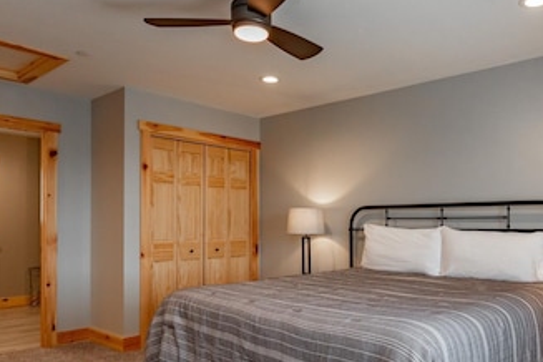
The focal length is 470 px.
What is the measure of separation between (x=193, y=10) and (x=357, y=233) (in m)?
2.68

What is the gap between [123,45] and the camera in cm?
379

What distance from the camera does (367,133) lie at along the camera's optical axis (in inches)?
186

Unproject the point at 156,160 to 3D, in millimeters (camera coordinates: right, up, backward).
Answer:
(-1099, 192, -5076)

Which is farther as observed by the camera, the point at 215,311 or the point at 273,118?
the point at 273,118

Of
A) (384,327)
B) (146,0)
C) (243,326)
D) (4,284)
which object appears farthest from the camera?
(4,284)

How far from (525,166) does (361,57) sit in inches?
61.9

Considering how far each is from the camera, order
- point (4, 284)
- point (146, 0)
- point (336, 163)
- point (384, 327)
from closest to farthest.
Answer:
1. point (384, 327)
2. point (146, 0)
3. point (336, 163)
4. point (4, 284)

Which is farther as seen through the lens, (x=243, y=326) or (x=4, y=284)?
(x=4, y=284)

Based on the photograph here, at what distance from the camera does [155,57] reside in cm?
400

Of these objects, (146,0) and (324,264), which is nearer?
(146,0)

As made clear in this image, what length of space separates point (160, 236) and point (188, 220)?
0.36 m

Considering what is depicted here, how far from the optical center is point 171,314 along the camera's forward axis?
299 centimetres

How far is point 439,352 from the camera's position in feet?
5.76

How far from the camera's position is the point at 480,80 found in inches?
149

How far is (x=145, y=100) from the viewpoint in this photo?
5026 millimetres

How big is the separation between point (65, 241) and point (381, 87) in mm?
3526

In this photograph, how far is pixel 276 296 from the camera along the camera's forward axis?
9.09ft

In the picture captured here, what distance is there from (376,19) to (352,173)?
2.06 meters

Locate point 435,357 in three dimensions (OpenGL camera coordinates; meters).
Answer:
(0.66, -0.70, -1.73)

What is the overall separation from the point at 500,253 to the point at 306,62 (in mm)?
2150

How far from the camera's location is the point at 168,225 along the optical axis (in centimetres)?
511

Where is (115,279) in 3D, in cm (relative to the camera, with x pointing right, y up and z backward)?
(-146, -98, -487)
